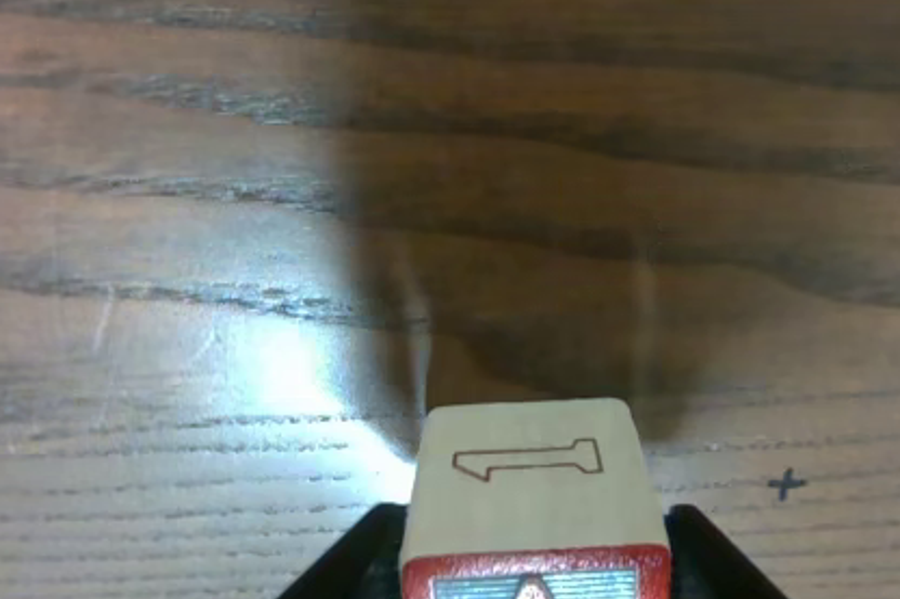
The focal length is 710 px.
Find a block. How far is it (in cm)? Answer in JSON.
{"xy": [535, 558], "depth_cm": 7.5}
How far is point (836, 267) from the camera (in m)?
0.097
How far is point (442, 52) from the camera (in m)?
0.084
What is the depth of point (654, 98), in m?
0.087
